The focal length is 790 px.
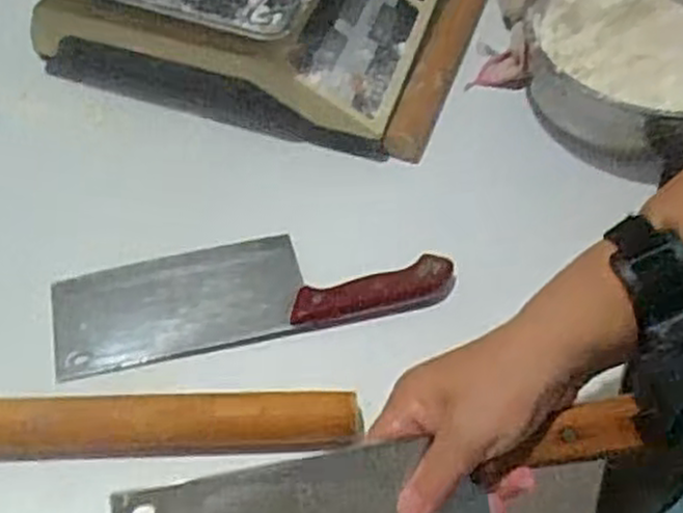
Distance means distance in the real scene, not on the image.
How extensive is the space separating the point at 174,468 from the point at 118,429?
0.043 meters

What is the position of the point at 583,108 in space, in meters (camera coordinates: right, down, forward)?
(0.201, -0.123, 0.651)

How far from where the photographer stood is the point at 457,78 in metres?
0.728

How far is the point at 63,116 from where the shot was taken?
661mm

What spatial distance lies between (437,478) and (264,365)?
201mm

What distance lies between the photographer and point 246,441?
499 millimetres

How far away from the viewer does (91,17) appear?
0.643 metres

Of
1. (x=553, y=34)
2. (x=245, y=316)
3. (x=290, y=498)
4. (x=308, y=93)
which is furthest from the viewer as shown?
(x=553, y=34)

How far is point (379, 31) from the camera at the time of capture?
702mm

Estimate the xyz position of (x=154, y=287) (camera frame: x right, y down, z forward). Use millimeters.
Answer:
(-137, 22, 576)

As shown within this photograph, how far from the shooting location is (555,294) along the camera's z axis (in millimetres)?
410

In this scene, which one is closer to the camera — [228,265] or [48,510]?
[48,510]

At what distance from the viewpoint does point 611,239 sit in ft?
1.348

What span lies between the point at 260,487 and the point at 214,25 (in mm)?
360

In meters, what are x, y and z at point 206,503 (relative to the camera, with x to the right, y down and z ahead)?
(-0.068, 0.124, 0.402)

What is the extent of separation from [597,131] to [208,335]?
0.367 meters

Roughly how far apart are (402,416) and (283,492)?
0.235 feet

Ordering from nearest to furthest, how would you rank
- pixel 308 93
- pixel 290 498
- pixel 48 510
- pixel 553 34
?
1. pixel 290 498
2. pixel 48 510
3. pixel 308 93
4. pixel 553 34

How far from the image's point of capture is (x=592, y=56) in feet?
2.413

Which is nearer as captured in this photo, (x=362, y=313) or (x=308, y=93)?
(x=362, y=313)

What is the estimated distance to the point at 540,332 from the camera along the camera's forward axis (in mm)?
403

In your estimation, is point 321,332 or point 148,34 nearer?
point 321,332

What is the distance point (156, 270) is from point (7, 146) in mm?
185
